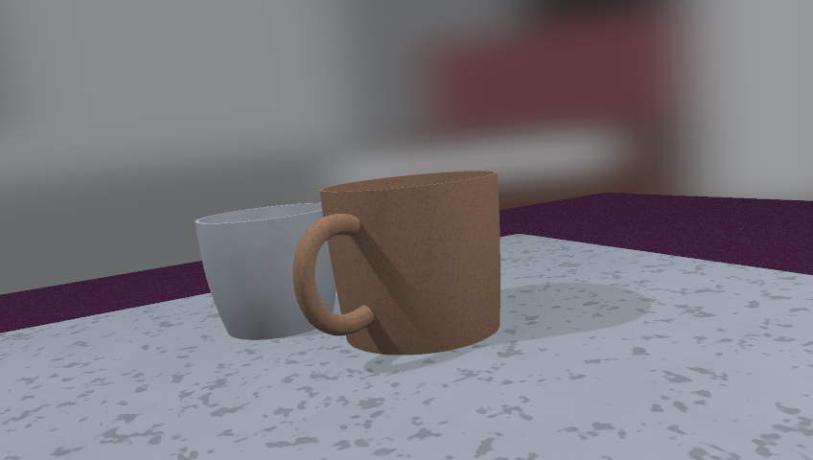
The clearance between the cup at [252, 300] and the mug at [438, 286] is 0.007 meters.
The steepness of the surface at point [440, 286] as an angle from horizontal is 86 degrees.
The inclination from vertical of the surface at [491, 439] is 90 degrees.
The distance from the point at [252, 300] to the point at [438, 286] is 0.113 meters.
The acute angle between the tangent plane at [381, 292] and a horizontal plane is 86 degrees.
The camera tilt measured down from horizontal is 8 degrees.
